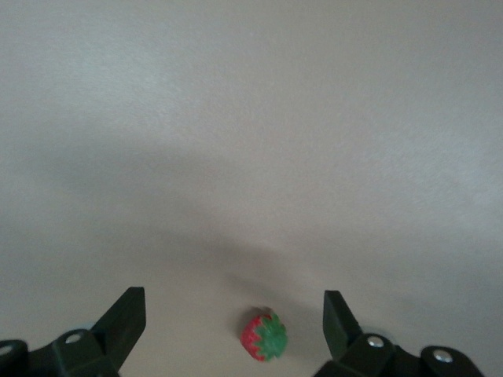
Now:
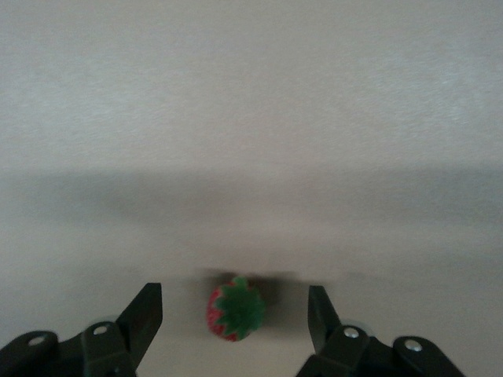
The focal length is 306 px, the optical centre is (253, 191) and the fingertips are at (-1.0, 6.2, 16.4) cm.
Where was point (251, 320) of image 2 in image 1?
[279, 348]
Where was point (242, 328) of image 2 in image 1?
[271, 351]
